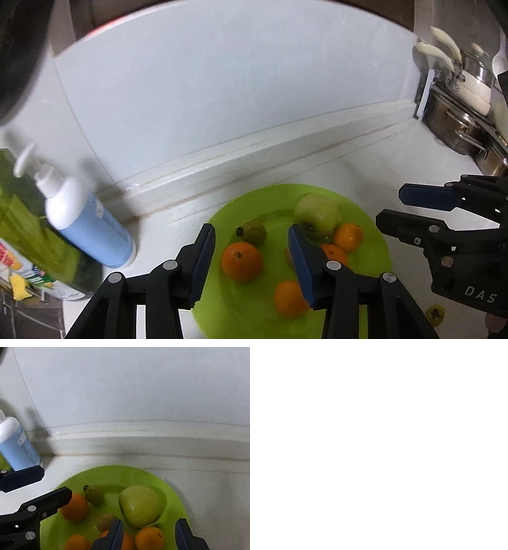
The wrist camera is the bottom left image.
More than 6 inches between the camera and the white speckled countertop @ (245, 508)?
yes
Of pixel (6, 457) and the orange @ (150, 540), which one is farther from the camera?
pixel (6, 457)
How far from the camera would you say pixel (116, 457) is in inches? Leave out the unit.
12.6
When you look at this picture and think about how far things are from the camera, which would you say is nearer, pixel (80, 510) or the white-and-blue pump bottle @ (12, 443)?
pixel (80, 510)
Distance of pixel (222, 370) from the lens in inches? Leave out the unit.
7.4
